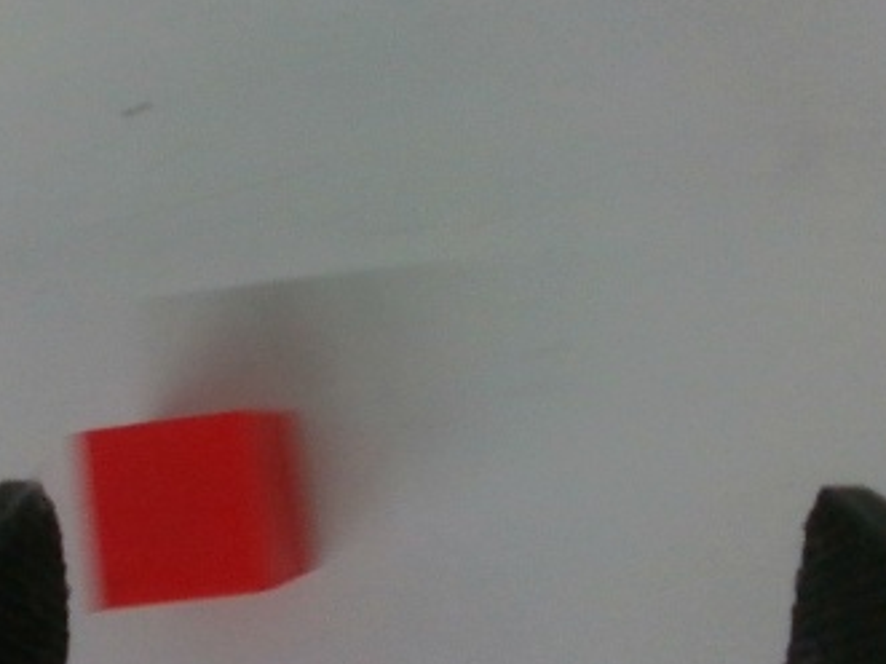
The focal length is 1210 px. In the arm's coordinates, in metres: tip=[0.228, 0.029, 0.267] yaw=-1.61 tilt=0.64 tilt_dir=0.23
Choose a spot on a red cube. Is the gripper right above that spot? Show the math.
Red cube: at (199, 536)
Spot straight below the gripper: (549, 580)
Error right in the picture: about -0.090 m
Error up in the picture: about 0.010 m
Picture right, in the arm's axes = (cos(yaw), sin(yaw)) = (cos(-1.61), sin(-1.61)) = (-0.039, -0.999)
Picture up, in the arm's axes = (-sin(yaw), cos(yaw)) = (0.999, -0.039)
Move = error right * picture right + error up * picture up = -0.090 * (-0.039, -0.999) + 0.010 * (0.999, -0.039) = (0.013, 0.090) m
New position = tip + move = (0.228, 0.029) + (0.013, 0.090) = (0.241, 0.119) m
Length of the move = sqrt(0.013^2 + 0.090^2) = 0.091 m
Lined up (within 0.02 m)? 0.091 >= 0.02, so no
